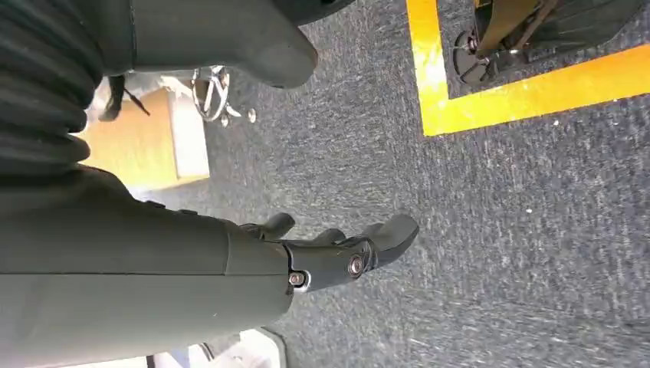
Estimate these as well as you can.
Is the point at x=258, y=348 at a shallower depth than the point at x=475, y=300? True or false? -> false
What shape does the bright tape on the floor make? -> The tape makes an L shape, with two straight strips meeting at a corner.
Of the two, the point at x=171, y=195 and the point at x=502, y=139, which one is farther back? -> the point at x=171, y=195
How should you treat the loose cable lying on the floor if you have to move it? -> Lift it gently, without yanking it.
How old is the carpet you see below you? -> I can't tell the carpet's age from this photo.
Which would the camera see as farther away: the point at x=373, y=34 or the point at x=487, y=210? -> the point at x=373, y=34
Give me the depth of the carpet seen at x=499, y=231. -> approx. 57.0 cm
